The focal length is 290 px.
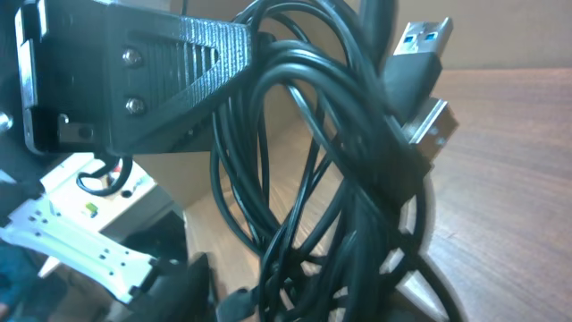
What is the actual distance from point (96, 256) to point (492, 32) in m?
0.804

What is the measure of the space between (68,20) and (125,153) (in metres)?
0.060

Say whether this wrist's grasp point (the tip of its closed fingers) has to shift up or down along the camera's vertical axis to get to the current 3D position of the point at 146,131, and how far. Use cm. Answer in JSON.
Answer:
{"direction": "up", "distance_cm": 4.8}

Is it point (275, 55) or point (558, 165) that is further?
point (558, 165)

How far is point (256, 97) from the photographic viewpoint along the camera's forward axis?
0.116 metres

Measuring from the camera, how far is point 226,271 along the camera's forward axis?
615 mm

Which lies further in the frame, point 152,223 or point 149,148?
point 152,223

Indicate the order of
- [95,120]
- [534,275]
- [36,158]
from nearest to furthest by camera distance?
[95,120] < [36,158] < [534,275]

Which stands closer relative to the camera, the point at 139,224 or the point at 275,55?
the point at 275,55

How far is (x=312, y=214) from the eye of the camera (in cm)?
59.7

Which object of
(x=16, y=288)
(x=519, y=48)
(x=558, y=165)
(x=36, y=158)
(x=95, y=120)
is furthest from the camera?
(x=16, y=288)

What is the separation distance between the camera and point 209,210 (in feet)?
2.897

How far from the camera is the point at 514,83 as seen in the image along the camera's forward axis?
0.543 meters

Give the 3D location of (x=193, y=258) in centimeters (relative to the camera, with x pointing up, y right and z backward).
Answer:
(-24.7, -22.7, -73.2)

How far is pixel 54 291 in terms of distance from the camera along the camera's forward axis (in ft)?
6.737

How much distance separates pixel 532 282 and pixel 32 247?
613 mm

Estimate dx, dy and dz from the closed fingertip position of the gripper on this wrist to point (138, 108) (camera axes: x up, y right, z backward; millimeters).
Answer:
(57, -62, -29)

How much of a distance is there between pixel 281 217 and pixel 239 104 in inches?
21.54

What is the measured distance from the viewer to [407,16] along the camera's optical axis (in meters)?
0.710

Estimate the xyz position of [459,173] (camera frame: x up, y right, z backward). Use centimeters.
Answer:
(-2.2, 28.3, -46.1)

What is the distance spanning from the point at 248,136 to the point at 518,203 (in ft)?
1.357

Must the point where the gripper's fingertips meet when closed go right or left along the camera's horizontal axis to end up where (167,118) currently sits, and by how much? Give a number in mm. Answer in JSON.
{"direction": "left", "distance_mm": 48}

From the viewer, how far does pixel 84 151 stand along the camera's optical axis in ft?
0.452

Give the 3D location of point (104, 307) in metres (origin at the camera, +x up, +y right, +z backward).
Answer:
(-1.178, -1.436, -2.303)

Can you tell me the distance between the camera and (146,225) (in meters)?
2.137

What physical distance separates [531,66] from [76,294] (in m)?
2.914

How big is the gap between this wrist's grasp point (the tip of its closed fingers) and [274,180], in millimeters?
698
